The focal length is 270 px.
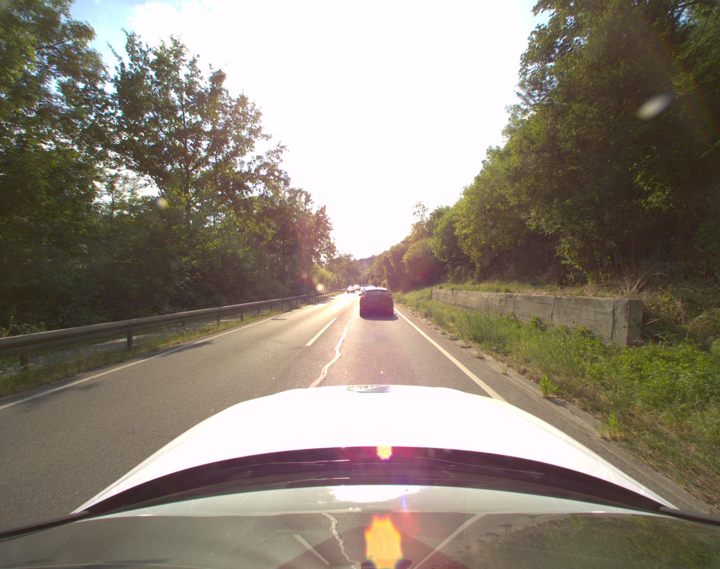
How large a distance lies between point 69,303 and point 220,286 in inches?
313

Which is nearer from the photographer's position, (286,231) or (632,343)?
(632,343)

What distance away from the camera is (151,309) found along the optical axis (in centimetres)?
1166

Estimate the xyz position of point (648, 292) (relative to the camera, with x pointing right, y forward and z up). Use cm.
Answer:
(565, 537, -19)

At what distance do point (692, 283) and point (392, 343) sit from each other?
19.5 feet

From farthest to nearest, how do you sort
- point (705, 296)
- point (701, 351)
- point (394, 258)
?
point (394, 258)
point (705, 296)
point (701, 351)

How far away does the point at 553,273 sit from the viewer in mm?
9976

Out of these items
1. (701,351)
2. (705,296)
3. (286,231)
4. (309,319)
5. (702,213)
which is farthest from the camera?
(286,231)

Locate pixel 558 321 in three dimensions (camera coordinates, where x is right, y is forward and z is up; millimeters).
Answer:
(4738, 6595, -941)

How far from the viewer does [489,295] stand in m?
10.5

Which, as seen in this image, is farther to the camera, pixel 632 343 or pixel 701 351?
pixel 632 343

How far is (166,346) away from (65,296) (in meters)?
5.40

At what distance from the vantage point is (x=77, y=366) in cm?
551

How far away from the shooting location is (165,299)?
12.4 metres

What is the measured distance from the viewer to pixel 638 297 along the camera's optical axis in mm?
5424

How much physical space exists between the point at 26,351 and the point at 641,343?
1045cm

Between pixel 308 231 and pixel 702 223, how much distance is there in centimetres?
2993

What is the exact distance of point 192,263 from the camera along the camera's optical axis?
15359 millimetres

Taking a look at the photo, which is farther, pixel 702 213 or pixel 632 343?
pixel 702 213

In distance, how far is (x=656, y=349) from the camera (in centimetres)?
409

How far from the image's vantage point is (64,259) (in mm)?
8156

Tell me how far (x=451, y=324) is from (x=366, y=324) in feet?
10.5

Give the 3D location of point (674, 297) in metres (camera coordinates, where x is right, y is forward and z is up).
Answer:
(5.75, 5.01, -0.27)
